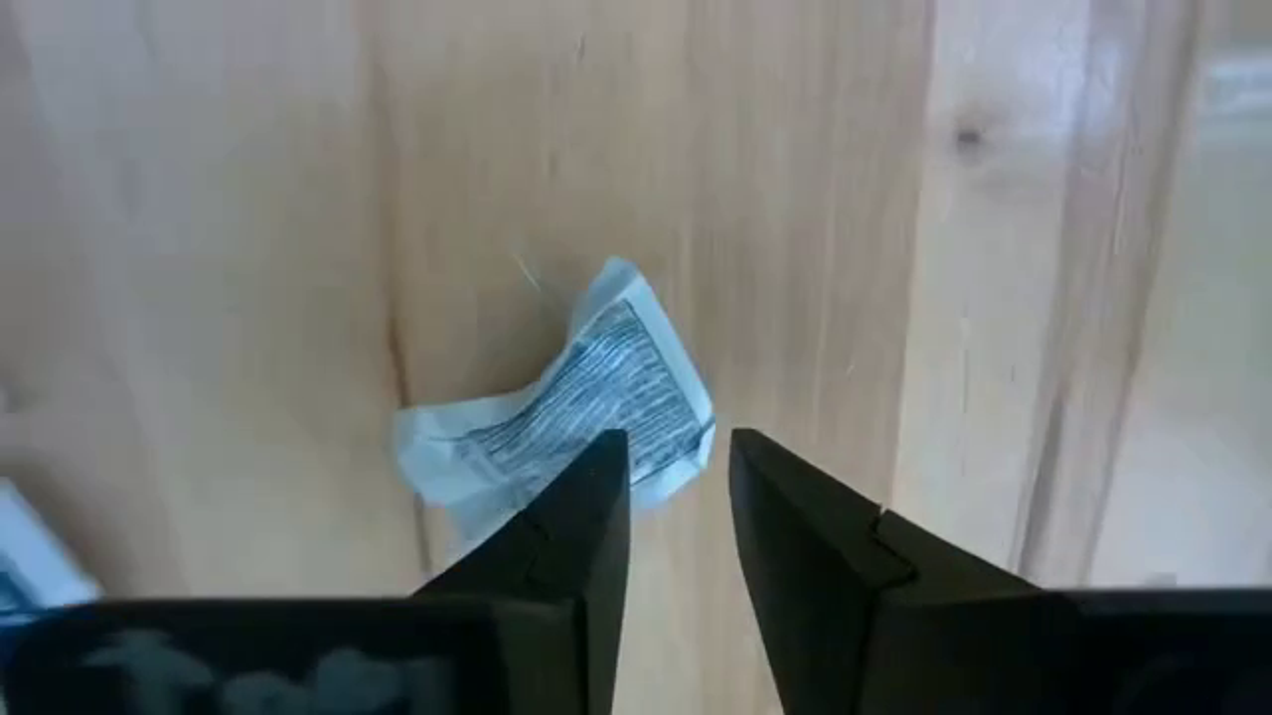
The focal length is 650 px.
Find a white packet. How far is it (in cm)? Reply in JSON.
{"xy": [483, 447], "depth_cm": 10.9}
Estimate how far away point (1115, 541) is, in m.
0.157
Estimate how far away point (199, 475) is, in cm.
10.3
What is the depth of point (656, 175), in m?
0.105
